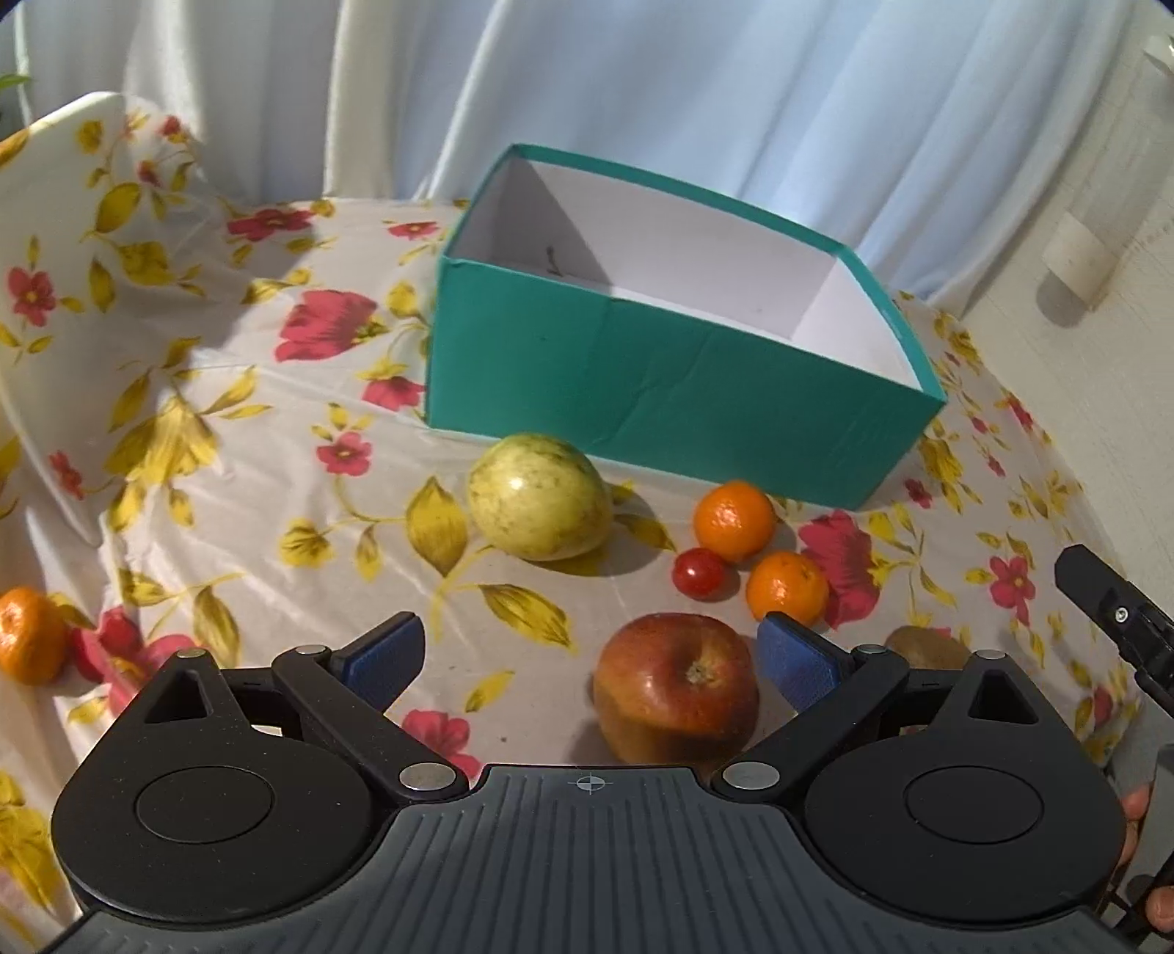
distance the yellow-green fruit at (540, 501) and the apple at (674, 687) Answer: 0.091 m
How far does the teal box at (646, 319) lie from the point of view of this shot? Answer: Roughly 0.239 m from the viewpoint.
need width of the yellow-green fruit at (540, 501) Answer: That'd be about 0.062 m.
